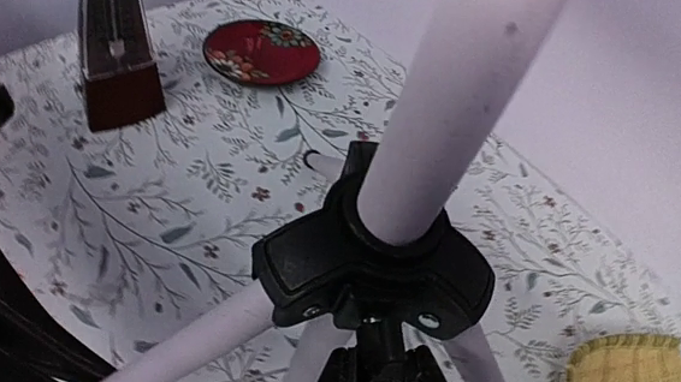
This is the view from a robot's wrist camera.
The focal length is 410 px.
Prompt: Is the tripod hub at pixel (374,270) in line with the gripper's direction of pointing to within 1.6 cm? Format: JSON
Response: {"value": false}

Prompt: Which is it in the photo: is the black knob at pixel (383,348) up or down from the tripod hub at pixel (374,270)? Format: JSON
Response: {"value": "down"}

